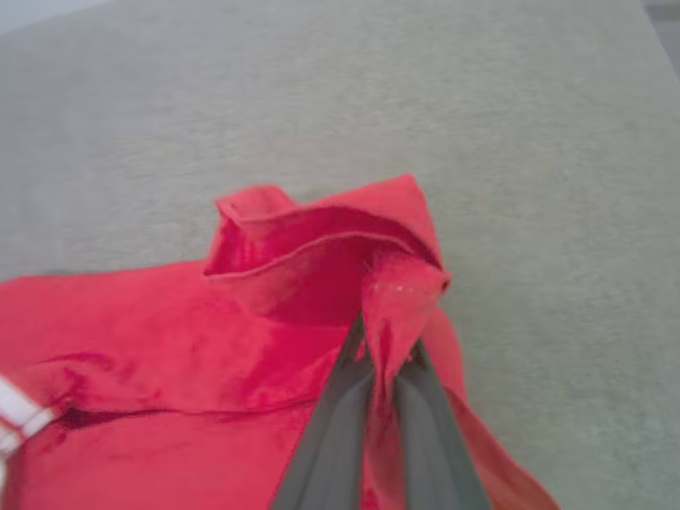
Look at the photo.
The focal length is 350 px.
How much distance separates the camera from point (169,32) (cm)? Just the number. 26.3
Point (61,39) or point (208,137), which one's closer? point (208,137)
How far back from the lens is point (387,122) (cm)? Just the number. 20.2
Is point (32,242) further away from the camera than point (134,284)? Yep.
